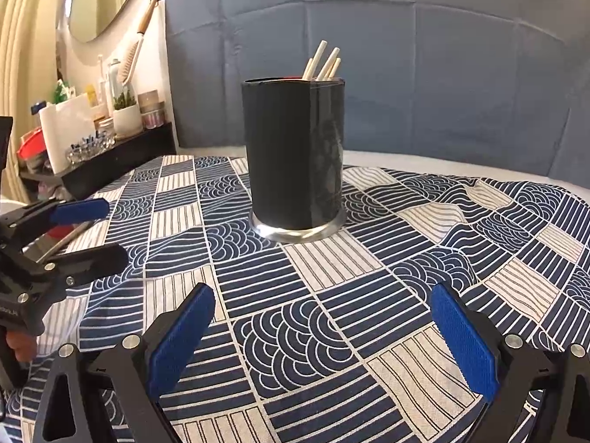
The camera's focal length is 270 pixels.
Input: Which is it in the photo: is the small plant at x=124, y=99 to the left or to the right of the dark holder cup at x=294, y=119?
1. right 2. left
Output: 2
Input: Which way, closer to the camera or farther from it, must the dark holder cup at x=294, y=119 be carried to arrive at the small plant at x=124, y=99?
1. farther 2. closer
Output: 1
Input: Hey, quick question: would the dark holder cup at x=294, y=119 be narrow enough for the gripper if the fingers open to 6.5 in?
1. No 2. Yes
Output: 2
